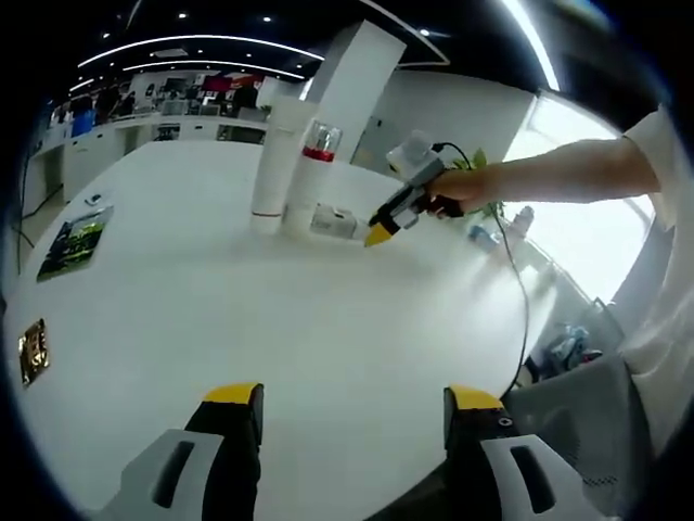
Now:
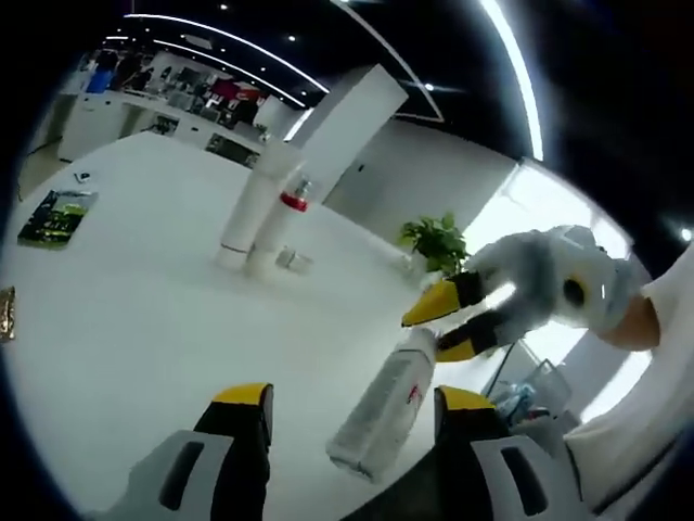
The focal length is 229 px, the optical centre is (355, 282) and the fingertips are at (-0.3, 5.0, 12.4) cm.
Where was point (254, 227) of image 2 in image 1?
[282, 188]
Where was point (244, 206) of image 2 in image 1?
[267, 170]
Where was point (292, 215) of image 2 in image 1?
[319, 168]
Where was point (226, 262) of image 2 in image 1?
[260, 229]
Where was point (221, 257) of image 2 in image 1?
[255, 226]
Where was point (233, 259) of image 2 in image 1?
[268, 225]
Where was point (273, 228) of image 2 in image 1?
[303, 184]
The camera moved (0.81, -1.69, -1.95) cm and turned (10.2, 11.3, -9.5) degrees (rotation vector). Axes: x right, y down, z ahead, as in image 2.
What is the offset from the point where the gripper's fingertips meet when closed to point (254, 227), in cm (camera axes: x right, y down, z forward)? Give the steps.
Same point in image 1: (282, 188)
Lens distortion: too large to triangulate
Depth by eye ≈ 27.3 cm
Right of the camera ≈ -13.2 cm
Down from the camera ≈ -7.2 cm
Offset = (right, down, depth) − fingertips = (-13.2, -7.2, 27.3) − (-0.3, 5.0, 12.4) = (-12.9, -12.2, 14.9) cm
Between the fingers? no
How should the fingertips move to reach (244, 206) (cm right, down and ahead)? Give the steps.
Same point in image 1: (267, 170)
Lens distortion: too large to triangulate
Depth by eye ≈ 24.9 cm
Right of the camera ≈ -13.7 cm
Down from the camera ≈ -9.4 cm
Offset = (right, down, depth) − fingertips = (-13.7, -9.4, 24.9) − (-0.3, 5.0, 12.4) = (-13.4, -14.4, 12.5) cm
Between the fingers? no
